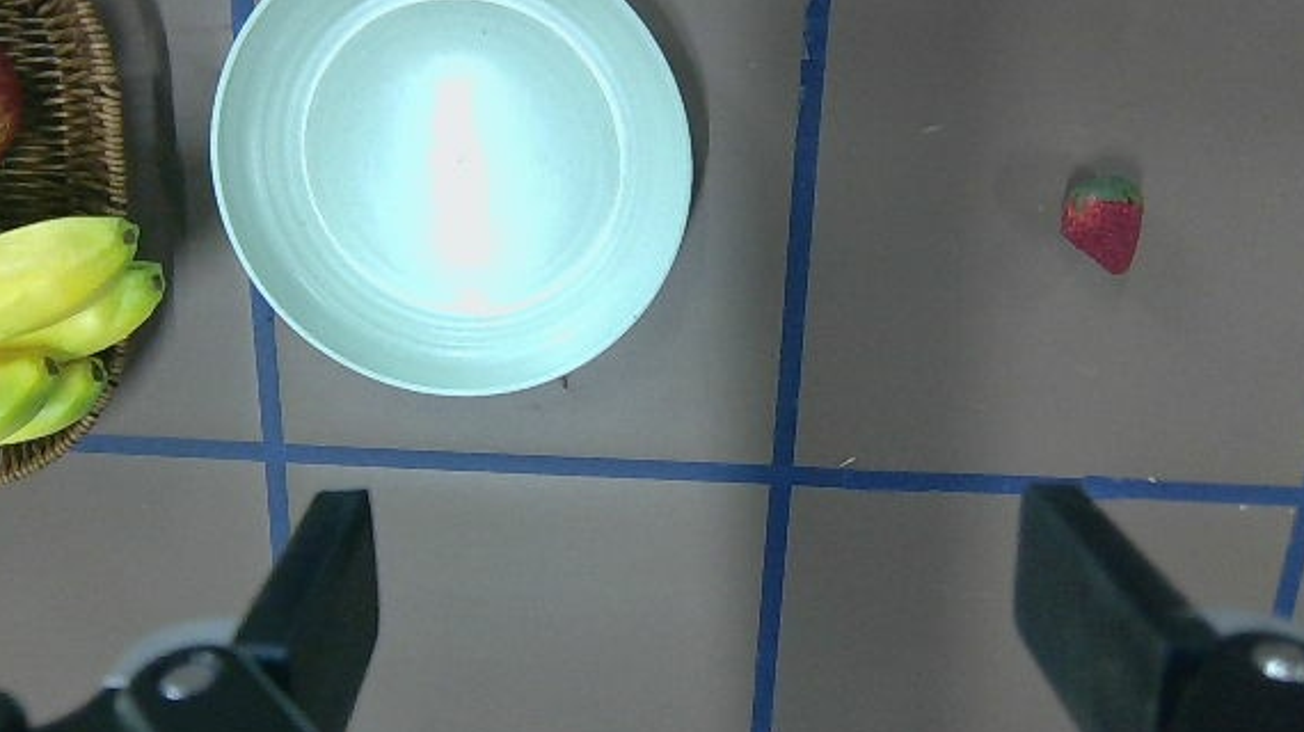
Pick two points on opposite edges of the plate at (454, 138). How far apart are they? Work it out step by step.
True size ≈ 19.5 cm
Opposite edges: (211, 156), (689, 156)
Size in pixels = 689 − 211 = 478 px
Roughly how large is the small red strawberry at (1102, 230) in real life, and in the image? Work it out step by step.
True size ≈ 3.6 cm
Opposite edges: (1102, 177), (1102, 266)
Size in pixels = 266 − 177 = 89 px
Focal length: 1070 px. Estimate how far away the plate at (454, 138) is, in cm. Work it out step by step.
Depth = focal length × true size ÷ size in pixels = 1070 × 19.5 ÷ 478 = 43.7 cm
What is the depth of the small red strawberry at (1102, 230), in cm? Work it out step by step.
Depth = focal length × true size ÷ size in pixels = 1070 × 3.6 ÷ 89 = 43.3 cm
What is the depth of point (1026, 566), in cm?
14.2
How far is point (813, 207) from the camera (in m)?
0.458
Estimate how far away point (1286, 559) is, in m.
0.494
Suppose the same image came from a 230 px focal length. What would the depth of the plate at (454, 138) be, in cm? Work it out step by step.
Depth = focal length × true size ÷ size in pixels = 230 × 19.5 ÷ 478 = 9.4 cm
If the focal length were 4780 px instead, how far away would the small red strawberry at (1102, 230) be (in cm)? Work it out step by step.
Depth = focal length × true size ÷ size in pixels = 4780 × 3.6 ÷ 89 = 193.3 cm
